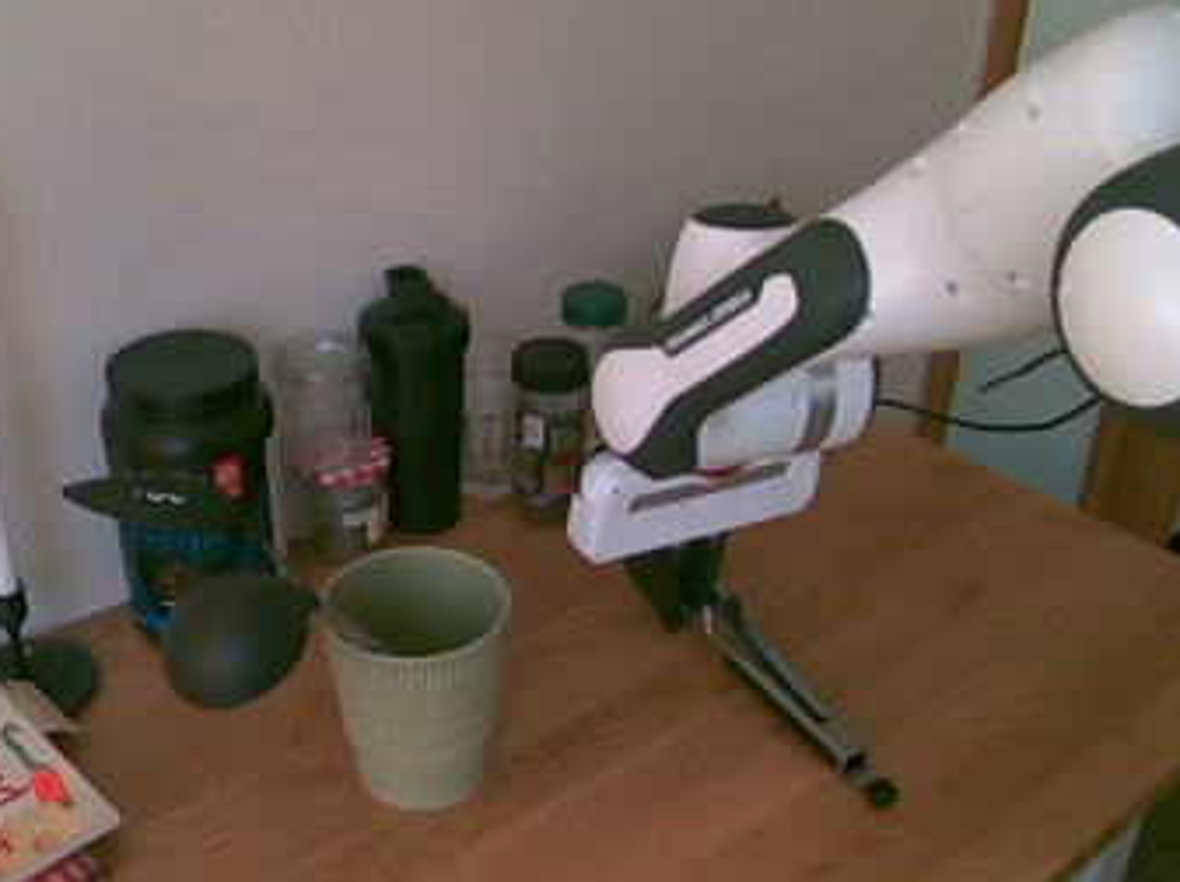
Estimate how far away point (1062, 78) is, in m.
0.558
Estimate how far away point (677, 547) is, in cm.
103.1
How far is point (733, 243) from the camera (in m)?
0.875
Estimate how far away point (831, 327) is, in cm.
67.3
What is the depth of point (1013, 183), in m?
0.579
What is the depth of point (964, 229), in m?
0.611
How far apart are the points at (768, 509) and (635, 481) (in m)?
0.132
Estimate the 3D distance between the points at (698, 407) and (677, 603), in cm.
32.7
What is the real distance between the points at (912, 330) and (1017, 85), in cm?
12.2
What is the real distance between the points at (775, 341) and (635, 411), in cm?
12.9
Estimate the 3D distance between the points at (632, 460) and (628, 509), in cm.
15.5
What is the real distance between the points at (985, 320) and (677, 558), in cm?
42.6
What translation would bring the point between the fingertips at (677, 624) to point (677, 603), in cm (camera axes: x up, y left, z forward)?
2.0, 0.5, -3.0
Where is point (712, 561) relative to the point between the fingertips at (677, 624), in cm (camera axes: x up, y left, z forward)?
5.3, -2.0, -3.9
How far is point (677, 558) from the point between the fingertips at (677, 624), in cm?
8.1
